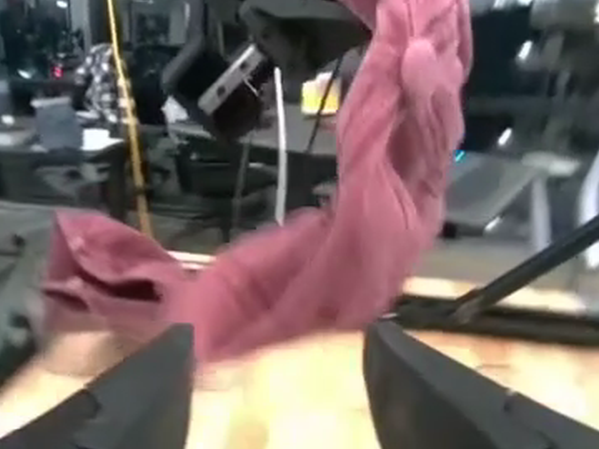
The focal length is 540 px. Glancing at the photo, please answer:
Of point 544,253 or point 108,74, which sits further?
point 108,74

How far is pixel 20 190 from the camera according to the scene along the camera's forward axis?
4.443 m

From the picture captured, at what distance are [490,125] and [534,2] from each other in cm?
70.1

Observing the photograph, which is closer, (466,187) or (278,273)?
(278,273)

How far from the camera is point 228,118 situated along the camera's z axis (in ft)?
1.124

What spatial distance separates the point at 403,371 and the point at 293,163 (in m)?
1.173

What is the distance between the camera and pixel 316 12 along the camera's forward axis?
287 mm

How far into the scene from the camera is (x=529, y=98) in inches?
133.90

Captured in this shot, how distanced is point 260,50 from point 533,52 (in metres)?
3.423

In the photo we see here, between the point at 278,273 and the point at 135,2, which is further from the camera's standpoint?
the point at 135,2

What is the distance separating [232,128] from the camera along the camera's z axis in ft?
1.137

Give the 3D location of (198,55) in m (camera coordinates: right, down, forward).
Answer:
(-0.061, -0.101, 0.322)

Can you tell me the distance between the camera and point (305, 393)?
0.604m

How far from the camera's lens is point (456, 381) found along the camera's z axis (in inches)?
3.16

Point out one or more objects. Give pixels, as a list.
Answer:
- maroon hat (363, 233)

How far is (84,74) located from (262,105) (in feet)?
11.976

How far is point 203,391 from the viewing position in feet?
1.922

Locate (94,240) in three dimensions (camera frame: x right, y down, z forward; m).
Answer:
(-0.223, 0.017, 0.561)
